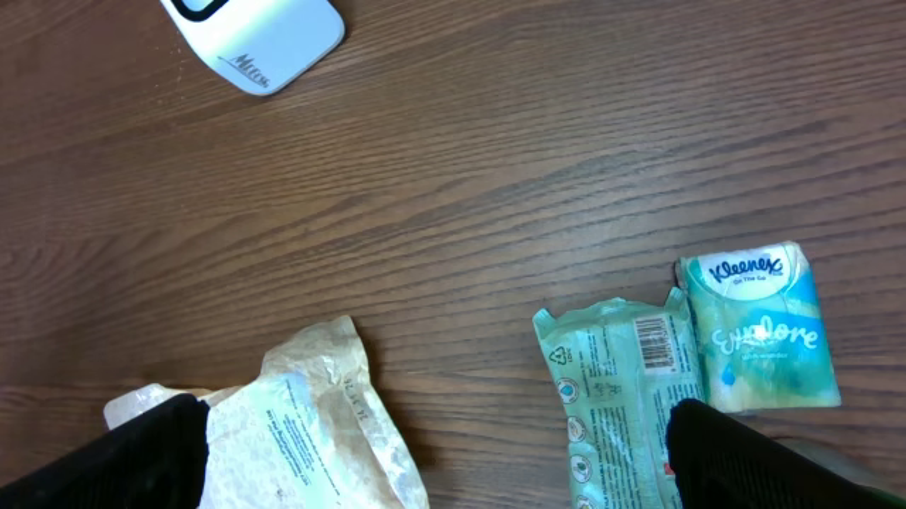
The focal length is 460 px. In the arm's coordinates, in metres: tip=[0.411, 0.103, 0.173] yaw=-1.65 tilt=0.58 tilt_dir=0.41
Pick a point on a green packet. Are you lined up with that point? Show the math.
Green packet: pixel (617, 345)
Going straight down, the gripper lands at: (538, 339)
Gap right in the picture: about 0.040 m
Gap up in the picture: about -0.002 m
Picture right, in the arm's axes = (cos(yaw), sin(yaw)) = (cos(-1.65), sin(-1.65)) = (-0.079, -0.997)
Picture up, in the arm's axes = (-sin(yaw), cos(yaw)) = (0.997, -0.079)
Move = gap right * picture right + gap up * picture up = 0.040 * (-0.079, -0.997) + (-0.002) * (0.997, -0.079) = (-0.005, -0.040) m
Target = tip + move = (0.411, 0.103) + (-0.005, -0.040) = (0.406, 0.063) m
Length of the move = sqrt((-0.005)^2 + (-0.040)^2) = 0.040 m
Lined up (within 0.02 m)? 0.040 >= 0.02, so no
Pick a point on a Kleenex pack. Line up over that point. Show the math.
Kleenex pack: pixel (750, 287)
Going straight down, the gripper lands at: (538, 339)
Gap right in the picture: about 0.099 m
Gap up in the picture: about 0.028 m
Picture right, in the arm's axes = (cos(yaw), sin(yaw)) = (cos(-1.65), sin(-1.65)) = (-0.079, -0.997)
Picture up, in the arm's axes = (-sin(yaw), cos(yaw)) = (0.997, -0.079)
Move = gap right * picture right + gap up * picture up = 0.099 * (-0.079, -0.997) + 0.028 * (0.997, -0.079) = (0.020, -0.101) m
Target = tip + move = (0.411, 0.103) + (0.020, -0.101) = (0.431, 0.002) m
Length of the move = sqrt(0.020^2 + (-0.101)^2) = 0.103 m
Lined up to begin with (within 0.02 m)? 0.103 >= 0.02, so no
